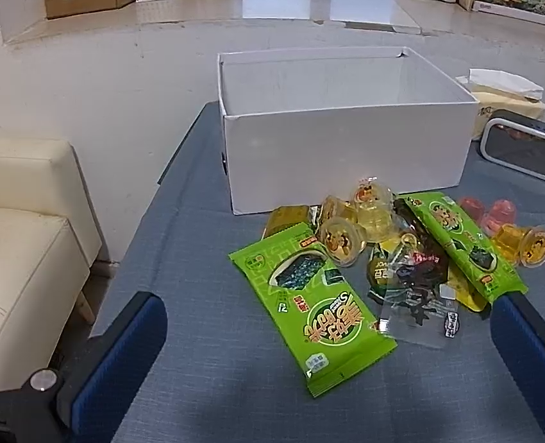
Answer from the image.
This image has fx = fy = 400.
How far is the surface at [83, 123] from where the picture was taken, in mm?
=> 801mm
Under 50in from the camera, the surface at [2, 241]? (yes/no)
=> Yes
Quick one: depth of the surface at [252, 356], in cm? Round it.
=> 31cm
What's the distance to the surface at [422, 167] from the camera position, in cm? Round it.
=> 43cm
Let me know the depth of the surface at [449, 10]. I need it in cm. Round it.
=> 77cm
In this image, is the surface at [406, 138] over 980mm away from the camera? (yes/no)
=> No
